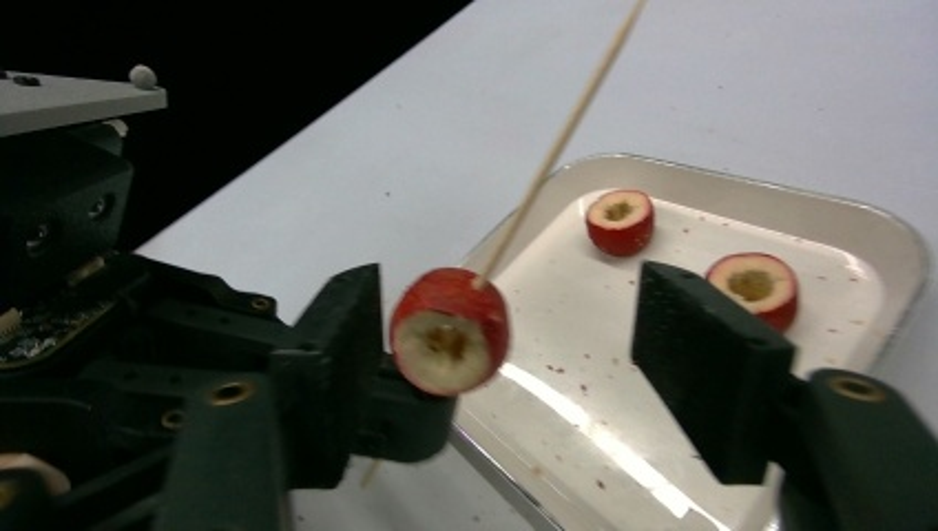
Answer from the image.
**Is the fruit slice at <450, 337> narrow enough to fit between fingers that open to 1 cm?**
Nope

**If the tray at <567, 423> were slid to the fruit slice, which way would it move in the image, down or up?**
up

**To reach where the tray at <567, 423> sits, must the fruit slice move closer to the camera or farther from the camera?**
farther

